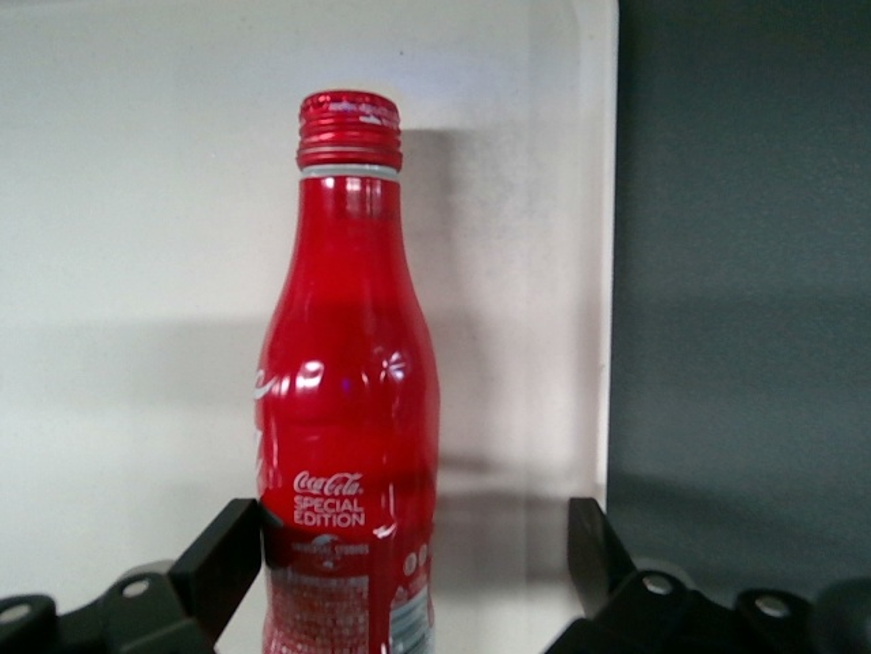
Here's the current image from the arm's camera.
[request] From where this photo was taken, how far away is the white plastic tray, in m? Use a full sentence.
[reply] The z-distance from the camera to the white plastic tray is 0.190 m.
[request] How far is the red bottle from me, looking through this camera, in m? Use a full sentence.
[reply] Relative to the camera, the red bottle sits at a depth of 0.127 m.
